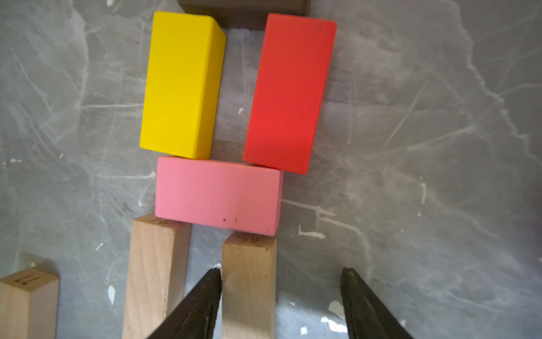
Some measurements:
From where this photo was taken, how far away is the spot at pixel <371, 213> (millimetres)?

92 millimetres

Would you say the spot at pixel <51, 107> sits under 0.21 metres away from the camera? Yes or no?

yes

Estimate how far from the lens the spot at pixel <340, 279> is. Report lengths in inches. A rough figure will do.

4 inches

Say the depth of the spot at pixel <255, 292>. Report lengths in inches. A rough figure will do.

3 inches

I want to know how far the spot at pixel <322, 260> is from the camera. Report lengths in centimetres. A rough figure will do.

10 centimetres

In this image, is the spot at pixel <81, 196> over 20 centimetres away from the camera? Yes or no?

no

